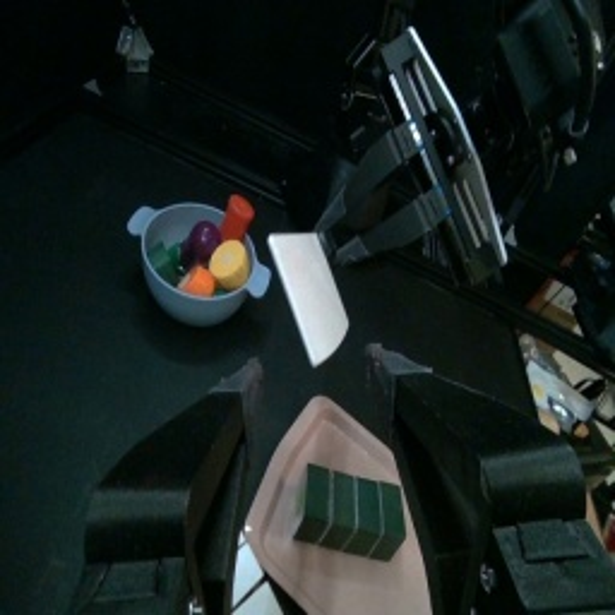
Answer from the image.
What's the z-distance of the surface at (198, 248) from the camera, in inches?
16.0

